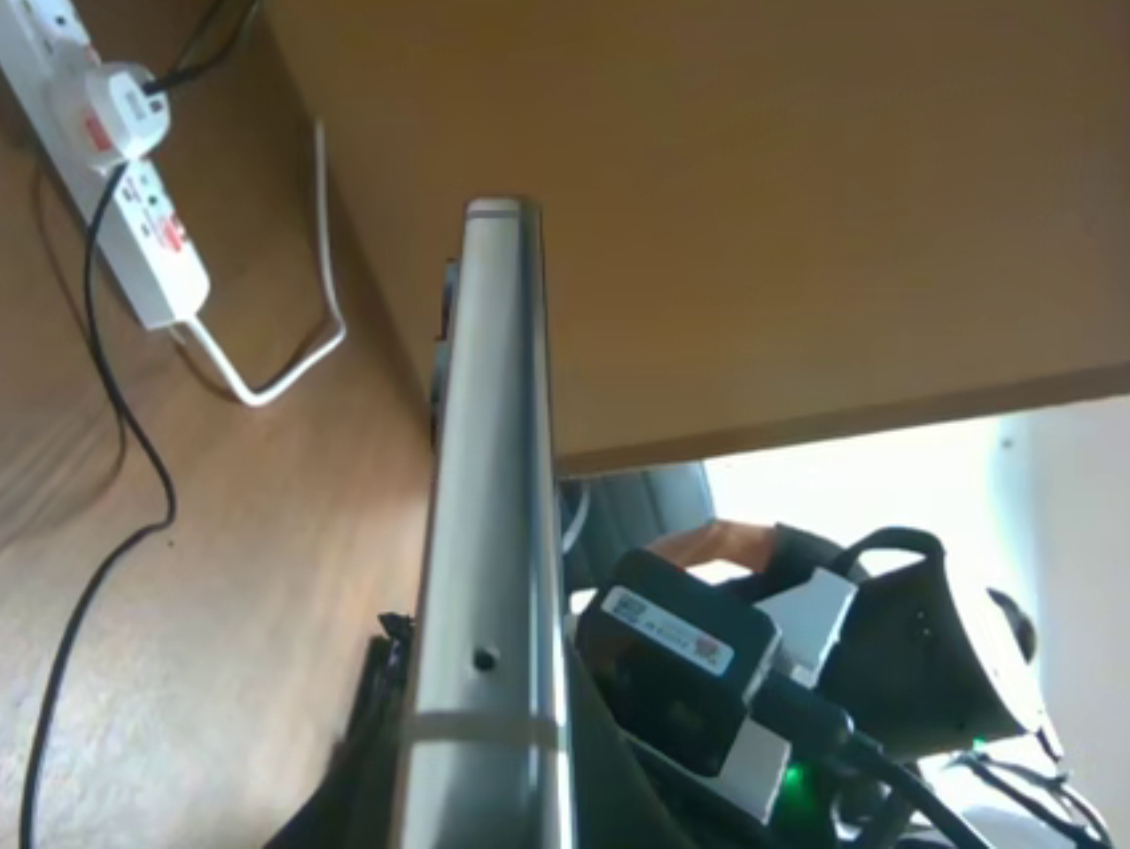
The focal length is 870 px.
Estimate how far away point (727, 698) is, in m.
0.194
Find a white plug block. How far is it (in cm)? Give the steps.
Location: (22, 11)
Opposite edges: (56, 168), (167, 108)
Span in the image = √((167 − 56)² + (168 − 108)²) = 126 px
Physical span ≈ 6.9 cm
Distance = focal length × physical span / span in the image = 870 × 6.9 / 126 = 47.6 cm
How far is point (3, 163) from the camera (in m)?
0.447
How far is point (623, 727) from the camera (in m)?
0.227
